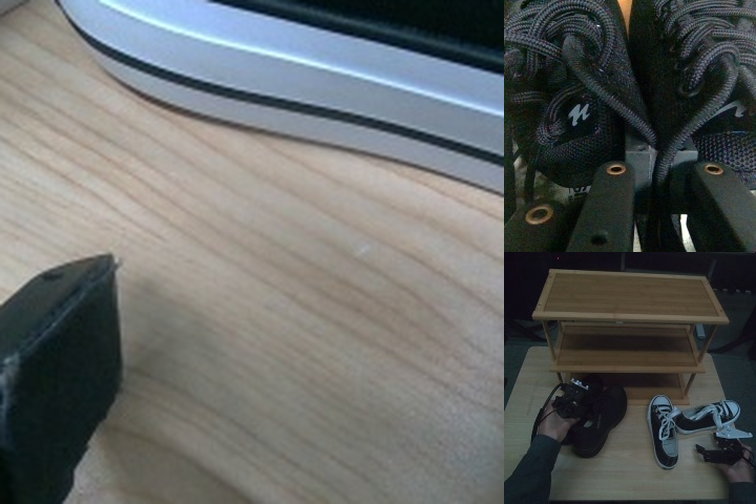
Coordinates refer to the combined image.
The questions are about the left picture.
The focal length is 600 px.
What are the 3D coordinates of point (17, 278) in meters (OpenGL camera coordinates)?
(-0.044, -0.005, -0.115)

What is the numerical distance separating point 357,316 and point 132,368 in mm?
41

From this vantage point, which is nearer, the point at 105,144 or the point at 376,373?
the point at 376,373

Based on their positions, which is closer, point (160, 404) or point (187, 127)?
point (160, 404)

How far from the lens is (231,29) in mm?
104

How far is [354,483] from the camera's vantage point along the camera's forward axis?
0.094 m

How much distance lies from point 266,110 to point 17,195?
53 millimetres

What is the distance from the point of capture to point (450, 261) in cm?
11.1

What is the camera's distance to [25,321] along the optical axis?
0.072 meters

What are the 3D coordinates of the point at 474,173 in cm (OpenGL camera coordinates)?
(4.3, 1.5, -11.3)

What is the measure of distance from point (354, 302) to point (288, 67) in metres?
0.044

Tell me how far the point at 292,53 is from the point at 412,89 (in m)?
0.021

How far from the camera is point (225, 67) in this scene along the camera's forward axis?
110 millimetres

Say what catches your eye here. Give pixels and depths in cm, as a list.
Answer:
- white sole (426, 67): 9.5 cm

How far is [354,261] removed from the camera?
11.2 centimetres

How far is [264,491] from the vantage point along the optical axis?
9.5 cm

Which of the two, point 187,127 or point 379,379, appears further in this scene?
point 187,127

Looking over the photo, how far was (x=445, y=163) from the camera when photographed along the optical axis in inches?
4.47
